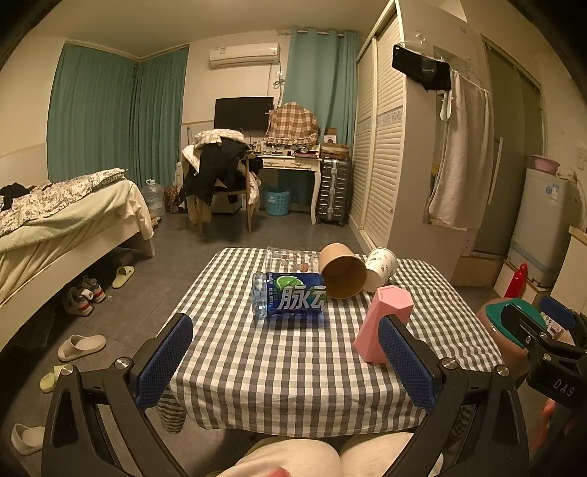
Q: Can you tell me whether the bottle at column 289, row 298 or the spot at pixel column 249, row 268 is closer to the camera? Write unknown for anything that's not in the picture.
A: the bottle at column 289, row 298
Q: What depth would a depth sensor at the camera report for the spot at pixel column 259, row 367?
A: 26.1 centimeters
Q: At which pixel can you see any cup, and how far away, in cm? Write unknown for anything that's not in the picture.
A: column 371, row 335, 26.0 centimeters
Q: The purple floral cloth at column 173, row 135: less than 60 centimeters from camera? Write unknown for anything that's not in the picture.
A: unknown
